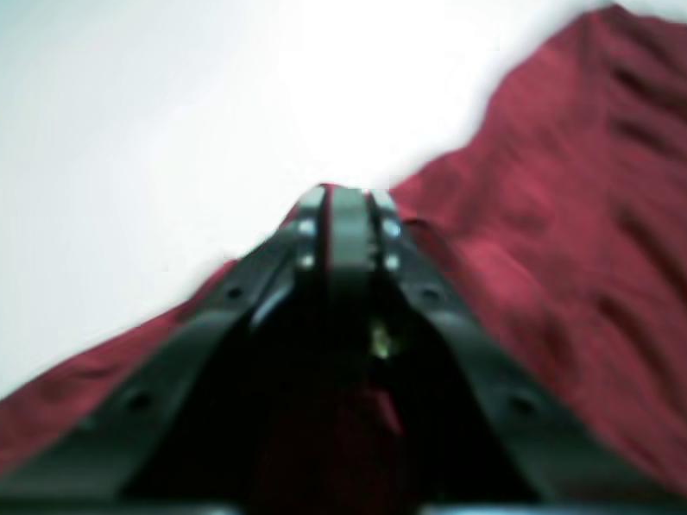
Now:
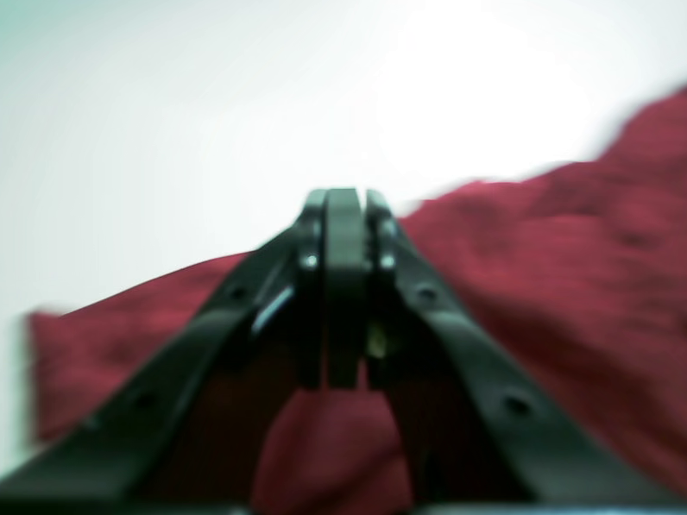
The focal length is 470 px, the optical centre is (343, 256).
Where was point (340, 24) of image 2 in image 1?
[166, 41]
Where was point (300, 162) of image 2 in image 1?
[142, 212]
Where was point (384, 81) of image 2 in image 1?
[225, 97]
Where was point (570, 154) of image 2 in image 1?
[443, 135]
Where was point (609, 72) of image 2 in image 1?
[468, 38]
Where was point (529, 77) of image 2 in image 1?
[383, 61]
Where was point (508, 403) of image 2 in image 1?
on the gripper
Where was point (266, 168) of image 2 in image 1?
[103, 228]
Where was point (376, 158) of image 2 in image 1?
[229, 188]
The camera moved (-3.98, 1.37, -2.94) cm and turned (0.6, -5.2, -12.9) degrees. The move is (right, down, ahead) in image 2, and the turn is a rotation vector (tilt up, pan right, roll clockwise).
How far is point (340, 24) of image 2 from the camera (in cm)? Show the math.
Match in image 1: (166, 41)
Lens distortion: small
Corrected for the turn = (166, 41) rotated by (-0.6, 5.2, 12.9) degrees = (263, 24)
Parallax in x = 263 − 340 = -77 px
Pixels from centre = 263 − 343 = -80 px
Depth = (focal length × move right − pixels from centre × move ahead) / parallax = (470 × (-3.98) − (-80) × (-2.94)) / (-77) = (-1870.6 − 235.2) / (-77) = -2105.8 / (-77) = 27.3 cm
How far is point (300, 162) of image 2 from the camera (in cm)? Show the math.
Match in image 1: (142, 212)
Lens distortion: small
Corrected for the turn = (142, 212) rotated by (-0.6, 5.2, 12.9) degrees = (204, 181)
Parallax in x = 204 − 300 = -96 px
Pixels from centre = 204 − 343 = -139 px
Depth = (focal length × move right − pixels from centre × move ahead) / parallax = (470 × (-3.98) − (-139) × (-2.94)) / (-96) = (-1870.6 − 408.66) / (-96) = -2279.26 / (-96) = 23.7 cm
